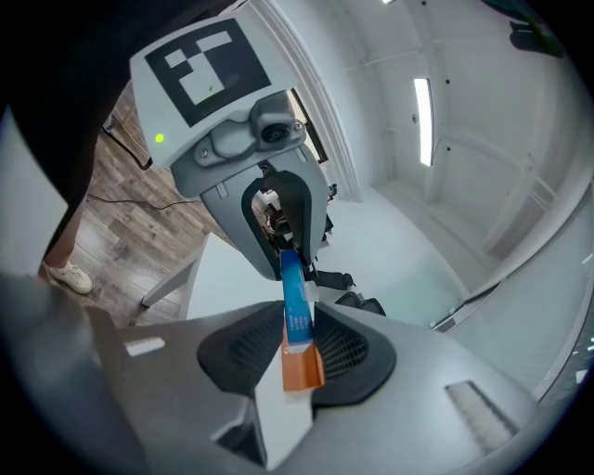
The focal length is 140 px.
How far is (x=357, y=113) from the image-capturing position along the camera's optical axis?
2.08 metres

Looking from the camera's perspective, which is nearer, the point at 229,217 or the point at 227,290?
the point at 229,217

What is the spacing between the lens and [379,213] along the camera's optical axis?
2739mm

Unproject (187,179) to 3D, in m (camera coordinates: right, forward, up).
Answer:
(-0.088, 0.091, 0.044)

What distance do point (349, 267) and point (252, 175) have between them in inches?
101.75

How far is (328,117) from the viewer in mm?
2093

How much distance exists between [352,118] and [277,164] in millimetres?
3181

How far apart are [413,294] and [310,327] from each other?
7.884ft

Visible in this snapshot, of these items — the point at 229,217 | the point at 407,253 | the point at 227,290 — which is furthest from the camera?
the point at 407,253

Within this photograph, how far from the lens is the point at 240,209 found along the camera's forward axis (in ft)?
0.36

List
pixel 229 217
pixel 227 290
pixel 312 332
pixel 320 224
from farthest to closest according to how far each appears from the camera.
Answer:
pixel 227 290, pixel 320 224, pixel 229 217, pixel 312 332

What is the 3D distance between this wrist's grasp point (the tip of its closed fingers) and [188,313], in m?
0.26

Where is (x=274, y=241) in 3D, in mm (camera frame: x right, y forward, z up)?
(-369, 2277, -127)

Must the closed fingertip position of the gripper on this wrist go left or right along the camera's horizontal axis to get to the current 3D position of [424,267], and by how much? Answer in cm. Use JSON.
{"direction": "right", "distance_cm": 198.4}

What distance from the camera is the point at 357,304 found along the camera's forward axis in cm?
97.3

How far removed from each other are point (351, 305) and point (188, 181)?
1.23 m

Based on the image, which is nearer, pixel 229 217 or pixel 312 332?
pixel 312 332

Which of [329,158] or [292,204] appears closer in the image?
[292,204]

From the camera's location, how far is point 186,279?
15.06 inches

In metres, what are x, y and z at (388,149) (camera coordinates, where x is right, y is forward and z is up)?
(2.147, 2.650, 1.973)

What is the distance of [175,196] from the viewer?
110.5 centimetres

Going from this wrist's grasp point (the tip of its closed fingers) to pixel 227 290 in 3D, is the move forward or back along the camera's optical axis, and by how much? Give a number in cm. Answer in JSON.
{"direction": "forward", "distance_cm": 23.4}

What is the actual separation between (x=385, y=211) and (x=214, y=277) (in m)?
3.21

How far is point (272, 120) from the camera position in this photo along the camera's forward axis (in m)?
0.08

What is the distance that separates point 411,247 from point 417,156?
1847 millimetres

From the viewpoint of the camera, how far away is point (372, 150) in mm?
2654

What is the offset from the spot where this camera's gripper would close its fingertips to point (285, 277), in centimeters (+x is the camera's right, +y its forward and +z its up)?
(-0.2, 0.3, 1.8)
